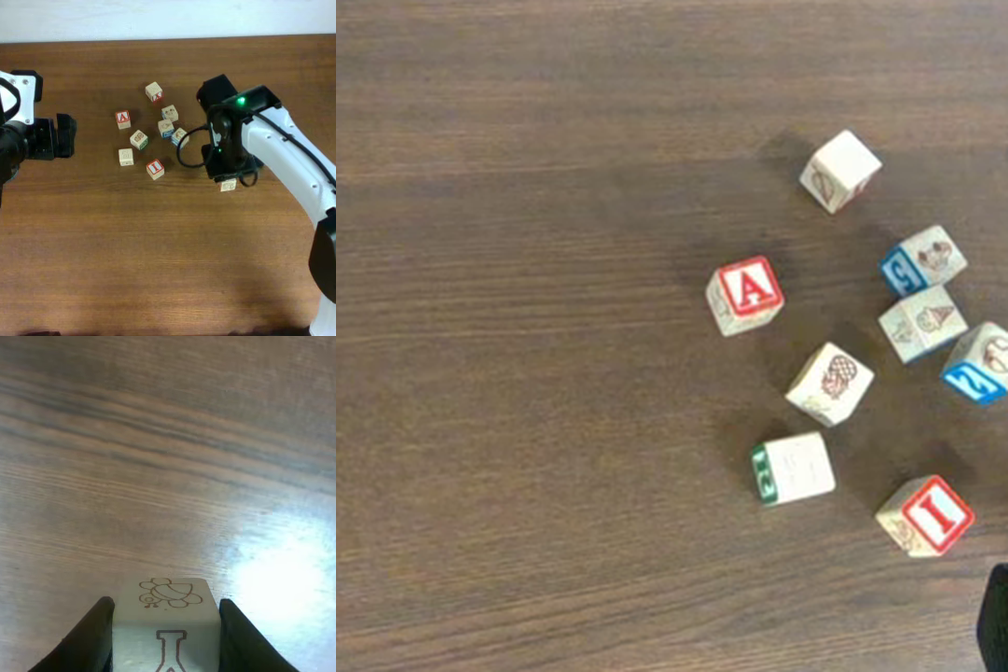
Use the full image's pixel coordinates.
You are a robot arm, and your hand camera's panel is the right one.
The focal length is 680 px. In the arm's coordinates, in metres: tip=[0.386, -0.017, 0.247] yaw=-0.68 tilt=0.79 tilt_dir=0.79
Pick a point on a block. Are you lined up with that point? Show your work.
Block: at (747, 290)
Where the gripper would land if lowered straight down: (598, 599)
Offset right in the picture ~ 0.074 m
Offset up in the picture ~ 0.159 m
Picture right, in the arm's axes = (cos(yaw), sin(yaw)) = (cos(-0.68), sin(-0.68)) = (0.778, -0.629)
Picture up, in the arm's axes = (-sin(yaw), cos(yaw)) = (0.629, 0.778)
Move = offset right * picture right + offset up * picture up = 0.074 * (0.778, -0.629) + 0.159 * (0.629, 0.778) = (0.158, 0.077) m
Goal = tip + move = (0.386, -0.017) + (0.158, 0.077) = (0.544, 0.060) m
Length of the move = sqrt(0.158**2 + 0.077**2) = 0.176 m
Lined up (within 0.02 m)? 0.176 >= 0.02, so no
